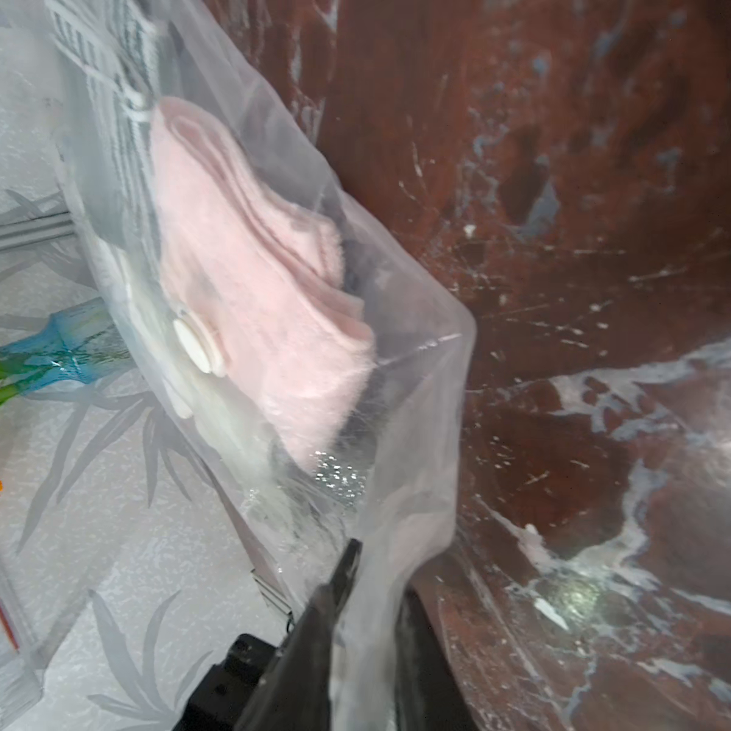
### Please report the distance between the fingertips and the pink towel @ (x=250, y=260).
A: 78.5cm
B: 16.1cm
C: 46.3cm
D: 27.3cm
B

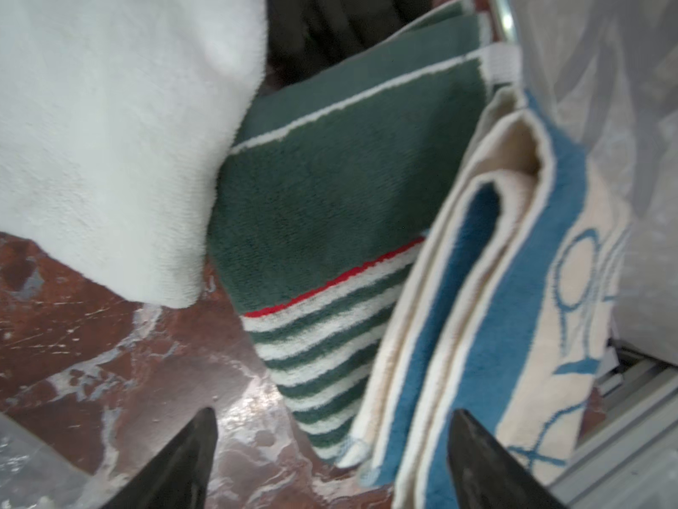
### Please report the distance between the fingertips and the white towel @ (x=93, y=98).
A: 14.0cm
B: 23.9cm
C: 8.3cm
A

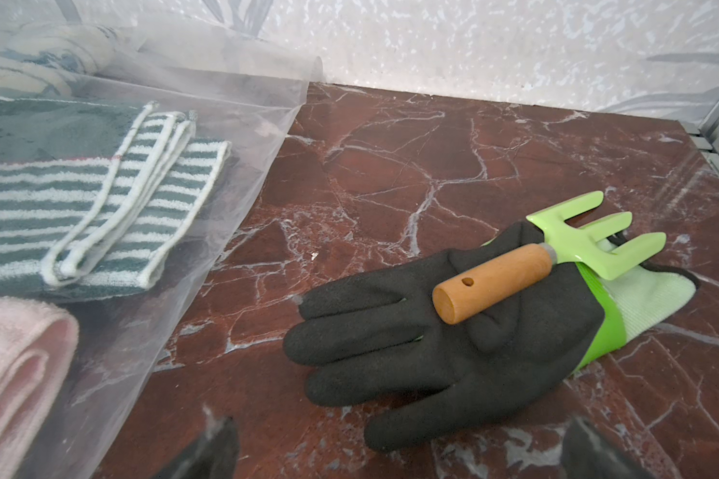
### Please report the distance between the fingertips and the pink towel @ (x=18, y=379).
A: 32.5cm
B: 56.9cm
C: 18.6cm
C

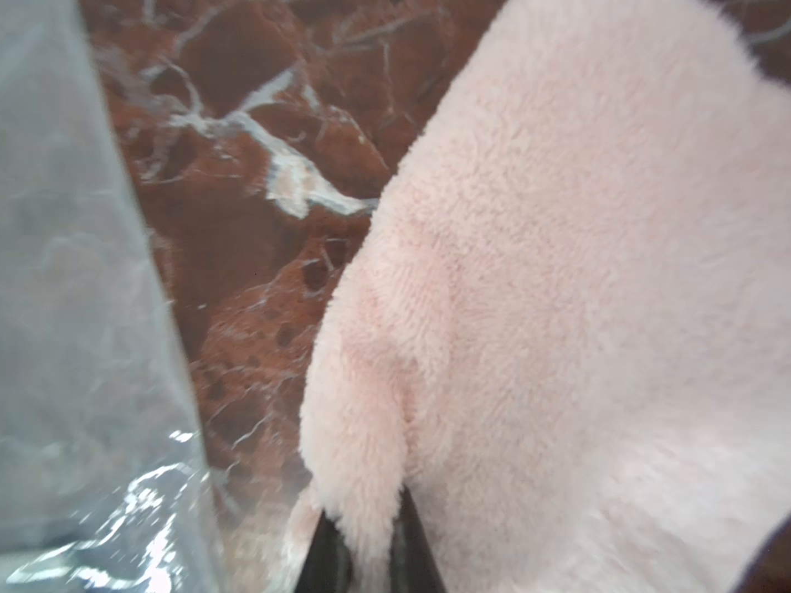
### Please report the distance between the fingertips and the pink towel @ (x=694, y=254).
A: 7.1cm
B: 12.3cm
B

